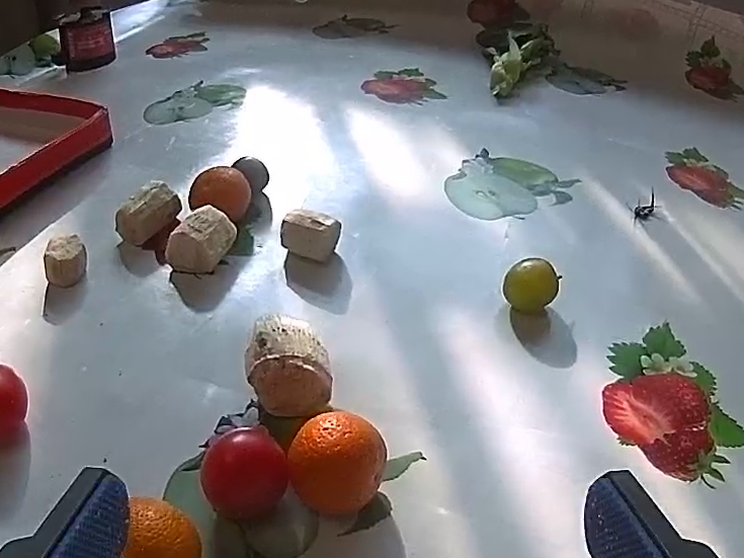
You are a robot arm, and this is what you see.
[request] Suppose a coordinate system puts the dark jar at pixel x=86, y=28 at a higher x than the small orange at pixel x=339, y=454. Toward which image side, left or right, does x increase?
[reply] left
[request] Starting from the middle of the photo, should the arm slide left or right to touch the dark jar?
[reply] left
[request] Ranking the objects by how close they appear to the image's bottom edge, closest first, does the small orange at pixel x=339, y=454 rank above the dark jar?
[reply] yes
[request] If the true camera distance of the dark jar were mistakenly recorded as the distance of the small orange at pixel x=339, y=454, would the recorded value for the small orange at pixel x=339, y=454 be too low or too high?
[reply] too high
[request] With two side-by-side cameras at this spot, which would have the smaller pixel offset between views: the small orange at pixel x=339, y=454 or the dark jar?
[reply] the dark jar
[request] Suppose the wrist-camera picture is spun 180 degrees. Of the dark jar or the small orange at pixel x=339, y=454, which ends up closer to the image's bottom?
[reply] the dark jar
